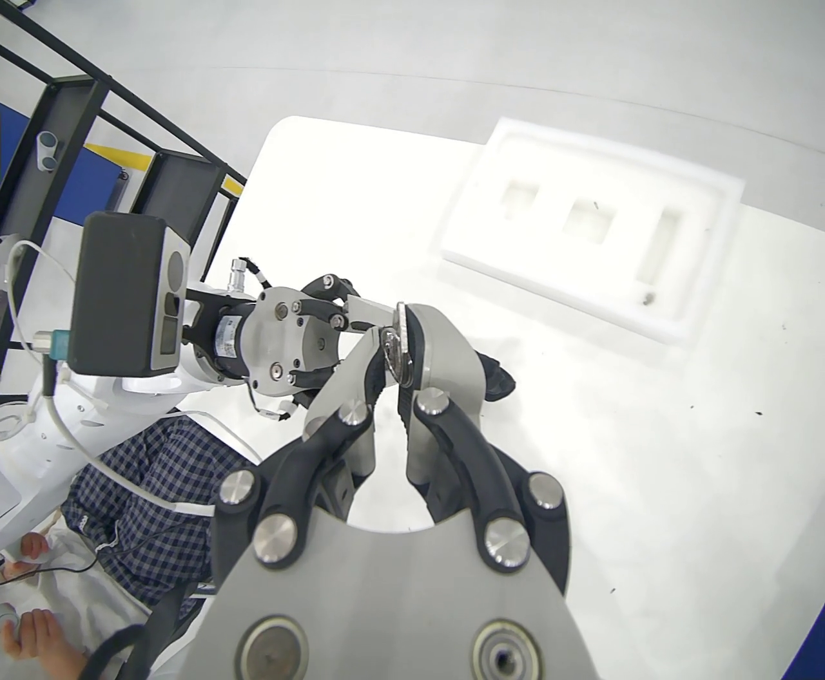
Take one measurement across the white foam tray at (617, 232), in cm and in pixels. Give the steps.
Real span ≈ 21.1 cm
Edge pixels: (562, 302), (622, 144)
Apparent span = √((622 − 562)² + (302 − 144)²) = 169 px
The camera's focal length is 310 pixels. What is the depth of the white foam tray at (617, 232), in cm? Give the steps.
Depth = focal length × real span ÷ apparent span = 310 × 21.1 ÷ 169 = 38.7 cm
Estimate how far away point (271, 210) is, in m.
0.554
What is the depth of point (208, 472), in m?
0.624
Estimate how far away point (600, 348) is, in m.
0.375
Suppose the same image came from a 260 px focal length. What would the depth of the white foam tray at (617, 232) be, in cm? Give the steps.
Depth = focal length × real span ÷ apparent span = 260 × 21.1 ÷ 169 = 32.5 cm
